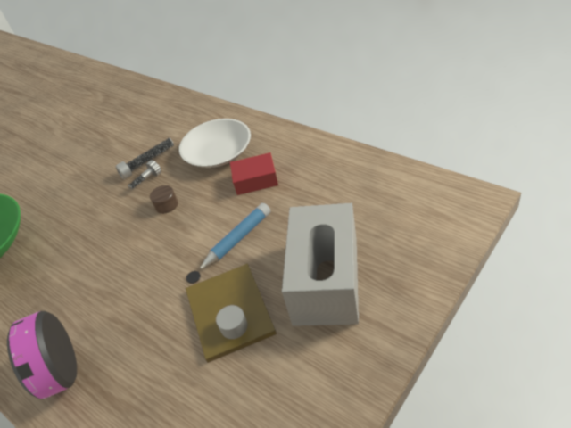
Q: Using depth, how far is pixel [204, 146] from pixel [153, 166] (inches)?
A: 3.4
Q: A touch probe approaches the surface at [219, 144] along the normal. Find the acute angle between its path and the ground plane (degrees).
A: 90
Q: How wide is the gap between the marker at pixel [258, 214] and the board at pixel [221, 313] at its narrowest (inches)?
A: 0.8
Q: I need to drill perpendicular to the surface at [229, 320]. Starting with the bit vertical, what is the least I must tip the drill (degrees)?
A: 0
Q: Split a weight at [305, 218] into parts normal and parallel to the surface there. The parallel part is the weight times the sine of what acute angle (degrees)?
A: 0
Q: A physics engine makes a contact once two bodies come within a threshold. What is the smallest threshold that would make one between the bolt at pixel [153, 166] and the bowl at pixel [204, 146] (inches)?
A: 1.4
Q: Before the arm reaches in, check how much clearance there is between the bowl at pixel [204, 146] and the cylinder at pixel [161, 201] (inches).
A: 1.9
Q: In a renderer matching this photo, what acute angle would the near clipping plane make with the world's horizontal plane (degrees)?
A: 44
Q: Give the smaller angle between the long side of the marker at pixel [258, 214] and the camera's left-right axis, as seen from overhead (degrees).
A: 49
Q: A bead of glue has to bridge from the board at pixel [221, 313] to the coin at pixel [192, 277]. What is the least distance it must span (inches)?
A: 0.3
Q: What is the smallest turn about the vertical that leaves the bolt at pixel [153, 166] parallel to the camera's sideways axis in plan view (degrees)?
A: 50
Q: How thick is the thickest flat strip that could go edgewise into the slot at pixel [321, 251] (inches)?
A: 1.1
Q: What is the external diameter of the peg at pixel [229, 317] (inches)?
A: 1.2
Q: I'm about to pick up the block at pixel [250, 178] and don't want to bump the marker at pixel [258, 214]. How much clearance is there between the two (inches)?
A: 1.5
